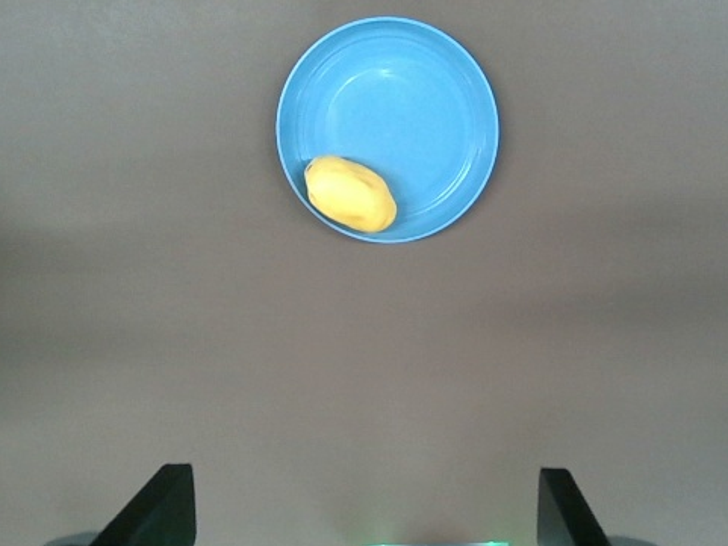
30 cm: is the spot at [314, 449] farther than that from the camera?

yes

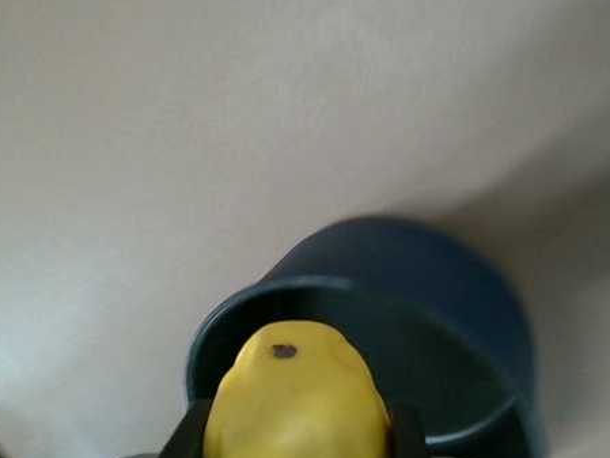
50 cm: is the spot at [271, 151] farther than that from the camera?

no

